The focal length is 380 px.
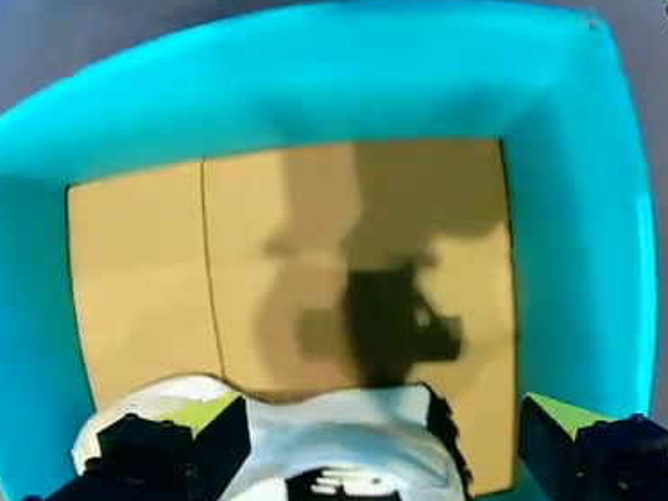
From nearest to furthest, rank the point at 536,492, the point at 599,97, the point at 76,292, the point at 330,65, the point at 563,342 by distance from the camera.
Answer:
1. the point at 599,97
2. the point at 330,65
3. the point at 563,342
4. the point at 536,492
5. the point at 76,292

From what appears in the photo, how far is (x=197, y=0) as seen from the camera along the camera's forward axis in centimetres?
27.0

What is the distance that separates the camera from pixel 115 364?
0.269 m

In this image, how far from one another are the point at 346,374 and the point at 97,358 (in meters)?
0.216

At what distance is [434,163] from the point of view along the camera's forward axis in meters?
0.243

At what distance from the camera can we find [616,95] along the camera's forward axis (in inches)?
4.05

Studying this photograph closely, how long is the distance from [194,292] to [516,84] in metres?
0.243

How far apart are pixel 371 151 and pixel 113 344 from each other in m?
0.254

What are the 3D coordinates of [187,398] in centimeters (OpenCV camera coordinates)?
(-10.4, 10.0, 23.4)

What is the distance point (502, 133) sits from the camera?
22.6cm

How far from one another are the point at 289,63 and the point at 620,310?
16.9cm

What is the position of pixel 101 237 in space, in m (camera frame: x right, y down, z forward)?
(-0.194, -0.012, 0.271)

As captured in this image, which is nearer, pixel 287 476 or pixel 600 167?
pixel 600 167

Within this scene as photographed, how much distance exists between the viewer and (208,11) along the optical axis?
0.268 m

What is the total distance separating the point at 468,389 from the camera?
0.785 feet

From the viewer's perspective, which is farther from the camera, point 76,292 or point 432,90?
point 76,292

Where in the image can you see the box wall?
[15, 269]

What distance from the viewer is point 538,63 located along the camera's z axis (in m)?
0.136
